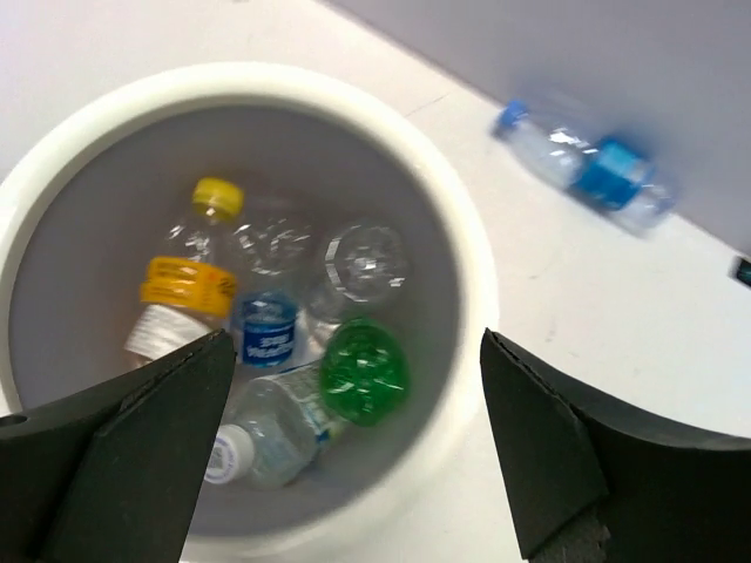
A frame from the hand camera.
**Question:** the blue label near (266, 343), width
[1] 2.6 cm
[2] 6.6 cm
[3] 4.2 cm
**Answer:** 3

**Question:** Could you tell me how long the blue-capped bottle near (611, 176) is in the real world?
[1] 2.4 cm
[2] 5.0 cm
[3] 22.4 cm
[4] 10.6 cm
**Answer:** 3

**Question:** The blue label near (266, 343) to the bin near (89, 199), how far?
[1] 9.4 cm
[2] 30.6 cm
[3] 17.0 cm
[4] 5.2 cm
**Answer:** 3

**Question:** Would the blue-capped bottle near (611, 176) go between two walls 3 cm apart?
[1] No
[2] Yes
**Answer:** 1

**Question:** Please identify which of the green bottle near (364, 364) and the blue-capped bottle near (611, 176) is nearest the camera.
[1] the blue-capped bottle
[2] the green bottle
**Answer:** 2

